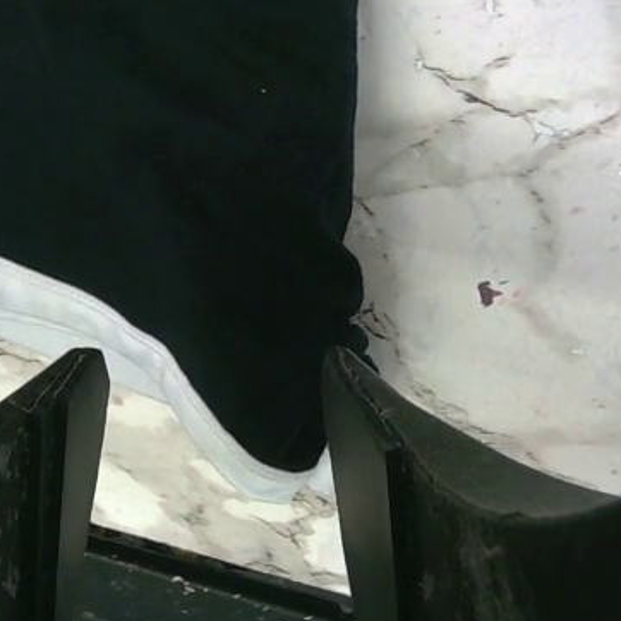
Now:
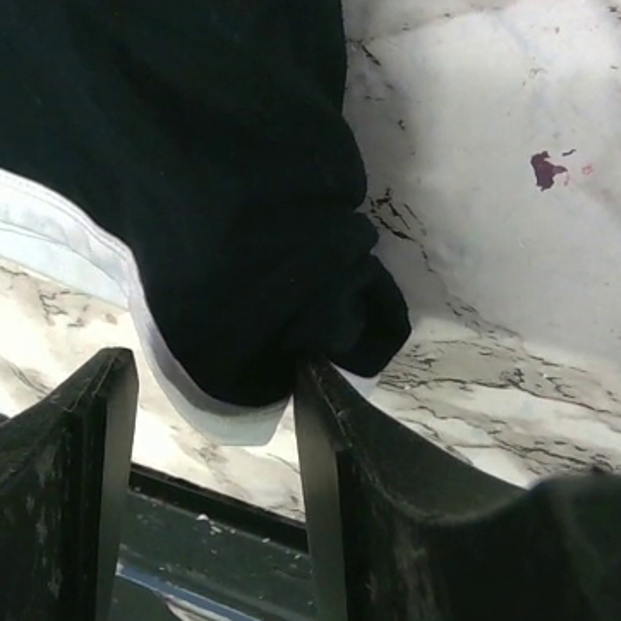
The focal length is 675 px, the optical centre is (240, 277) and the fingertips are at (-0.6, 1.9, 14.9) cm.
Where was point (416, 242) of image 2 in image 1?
[390, 341]
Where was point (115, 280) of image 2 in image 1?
[144, 369]
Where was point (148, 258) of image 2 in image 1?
[197, 352]
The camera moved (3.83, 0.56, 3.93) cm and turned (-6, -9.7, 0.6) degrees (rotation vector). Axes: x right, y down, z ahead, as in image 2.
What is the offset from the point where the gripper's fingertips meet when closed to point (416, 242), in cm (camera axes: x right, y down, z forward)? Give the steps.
Same point in image 1: (390, 341)
Lens distortion: small
Without the rotation = (390, 341) rotated by (6, 9.7, -0.6) degrees = (515, 269)
Parallax in x = 515 - 416 = 99 px
Pixels from centre = 515 - 240 = 275 px
Depth = (focal length × move right - pixels from centre × move ahead) / parallax = (675 × 3.83 - 275 × 3.93) / 99 = (2585.25 - 1080.75) / 99 = 1504.5 / 99 = 15.2 cm
Right of the camera = (x - centre x) × depth / focal length = (416 - 240) × 15.2 / 675 = 4.0 cm
Down from the camera = (y - centre y) × depth / focal length = (242 - 277) × 15.2 / 675 = -0.8 cm
From the fingertips = (right, down, depth) - fingertips = (4.0, -0.8, 15.2) - (-0.6, 1.9, 14.9) = (4.6, -2.7, 0.3) cm
Between the fingers? no
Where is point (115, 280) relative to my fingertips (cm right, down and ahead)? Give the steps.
Same point in image 1: (144, 369)
Lens distortion: small
Without the rotation = (144, 369) rotated by (6, 9.7, -0.6) degrees = (260, 297)
Parallax in x = 260 - 115 = 145 px
Pixels from centre = 260 - 240 = 20 px
Depth = (focal length × move right - pixels from centre × move ahead) / parallax = (675 × 3.83 - 20 × 3.93) / 145 = (2585.25 - 78.6) / 145 = 2506.65 / 145 = 17.3 cm
Right of the camera = (x - centre x) × depth / focal length = (115 - 240) × 17.3 / 675 = -3.2 cm
Down from the camera = (y - centre y) × depth / focal length = (280 - 277) × 17.3 / 675 = 0.1 cm
From the fingertips = (right, down, depth) - fingertips = (-3.2, 0.1, 17.3) - (-0.6, 1.9, 14.9) = (-2.6, -1.8, 2.4) cm
Between the fingers? no
